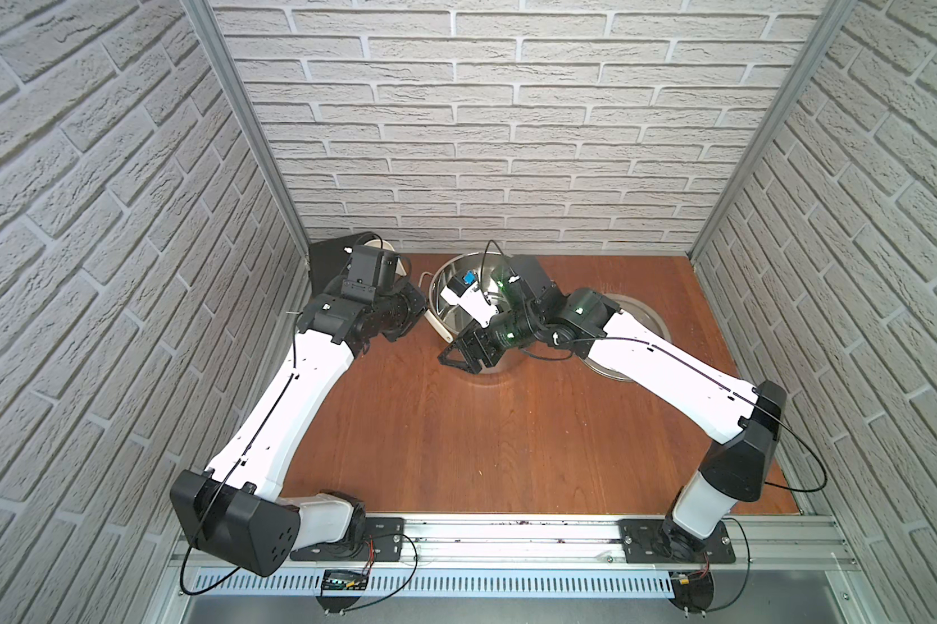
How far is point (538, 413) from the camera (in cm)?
91.6
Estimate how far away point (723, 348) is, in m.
1.03
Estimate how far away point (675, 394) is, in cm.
47.0
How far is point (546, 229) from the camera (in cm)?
120.7
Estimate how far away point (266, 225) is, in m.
1.04
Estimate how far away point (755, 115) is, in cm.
93.9
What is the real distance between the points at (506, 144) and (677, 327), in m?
0.65
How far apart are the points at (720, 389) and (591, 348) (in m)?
0.15
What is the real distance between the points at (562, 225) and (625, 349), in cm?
76.6
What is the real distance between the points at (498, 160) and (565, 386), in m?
0.58
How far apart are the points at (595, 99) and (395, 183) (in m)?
0.53
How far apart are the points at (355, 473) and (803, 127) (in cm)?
118.5
